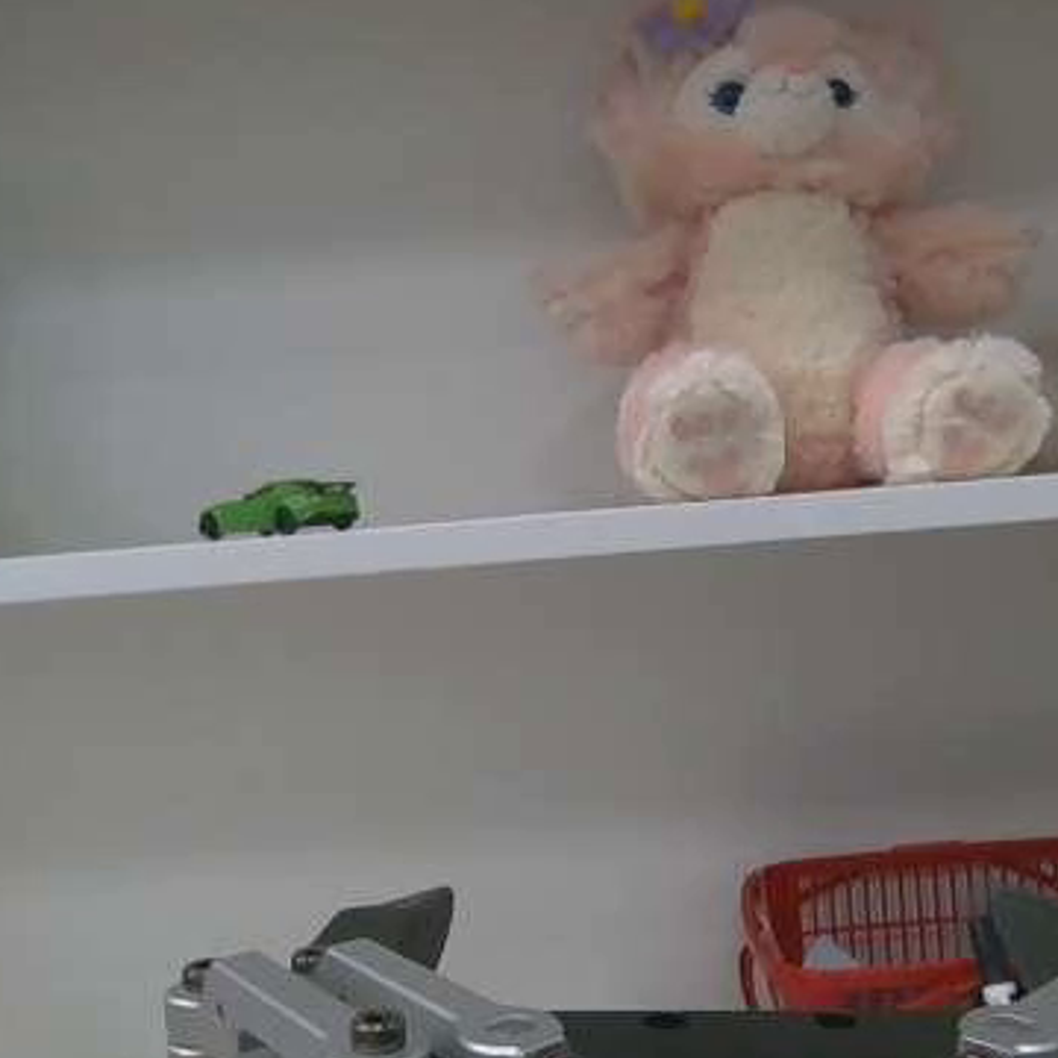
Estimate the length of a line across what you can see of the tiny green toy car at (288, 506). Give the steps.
True size ≈ 7.5 cm
Opposite edges: (203, 513), (358, 501)
Size in the image = √((358 − 203)² + (513 − 501)²) = 155 px
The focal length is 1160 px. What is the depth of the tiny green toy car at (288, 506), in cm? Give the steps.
Distance = focal length × true size / size in the image = 1160 × 7.5 / 155 = 56.1 cm
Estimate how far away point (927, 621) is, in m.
0.720
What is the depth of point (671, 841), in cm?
73.8
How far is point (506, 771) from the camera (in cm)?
73.2
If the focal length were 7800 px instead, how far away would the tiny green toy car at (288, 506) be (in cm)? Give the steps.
Distance = focal length × true size / size in the image = 7800 × 7.5 / 155 = 377.4 cm
